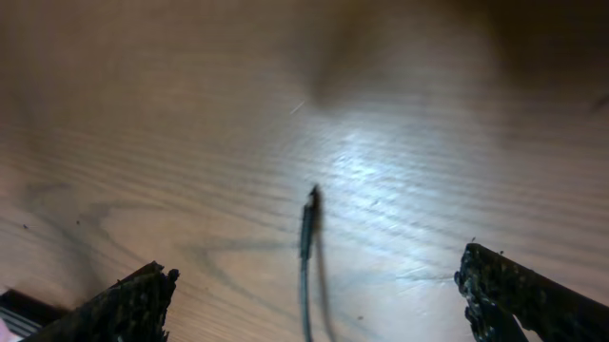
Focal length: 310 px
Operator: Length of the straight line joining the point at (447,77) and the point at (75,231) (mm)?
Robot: 321 mm
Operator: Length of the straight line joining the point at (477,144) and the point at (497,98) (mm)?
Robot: 19 mm
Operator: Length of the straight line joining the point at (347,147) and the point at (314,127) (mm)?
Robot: 19 mm
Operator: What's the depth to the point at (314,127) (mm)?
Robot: 149 mm
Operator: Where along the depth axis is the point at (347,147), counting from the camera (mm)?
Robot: 147 mm
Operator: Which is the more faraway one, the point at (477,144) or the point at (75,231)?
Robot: the point at (75,231)
